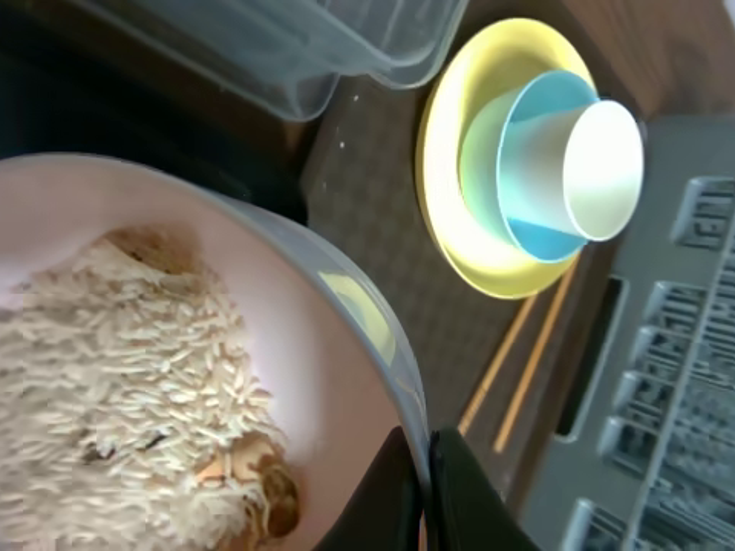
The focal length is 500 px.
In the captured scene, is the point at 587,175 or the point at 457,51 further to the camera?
the point at 457,51

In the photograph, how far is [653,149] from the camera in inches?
17.08

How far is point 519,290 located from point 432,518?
0.299m

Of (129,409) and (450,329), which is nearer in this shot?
(129,409)

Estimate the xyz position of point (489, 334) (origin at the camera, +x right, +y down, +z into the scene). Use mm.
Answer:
(92, 44, 367)

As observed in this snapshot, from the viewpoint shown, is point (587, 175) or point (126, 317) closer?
point (126, 317)

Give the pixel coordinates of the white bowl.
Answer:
(276,291)

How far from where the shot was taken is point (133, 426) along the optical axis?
0.407 ft

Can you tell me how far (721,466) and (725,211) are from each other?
0.436m

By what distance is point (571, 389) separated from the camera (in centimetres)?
41.6

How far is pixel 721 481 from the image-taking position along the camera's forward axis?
62.0cm

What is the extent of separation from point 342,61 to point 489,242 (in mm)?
198

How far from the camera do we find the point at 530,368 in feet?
1.322

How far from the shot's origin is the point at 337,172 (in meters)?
0.277

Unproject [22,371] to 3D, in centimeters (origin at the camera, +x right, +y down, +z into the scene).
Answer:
(-7.6, 2.1, 11.8)

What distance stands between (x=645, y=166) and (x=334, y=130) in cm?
31.8

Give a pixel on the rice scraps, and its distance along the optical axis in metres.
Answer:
(94,381), 0.123 metres

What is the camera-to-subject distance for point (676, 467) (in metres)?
0.566

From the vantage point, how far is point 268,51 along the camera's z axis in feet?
0.804
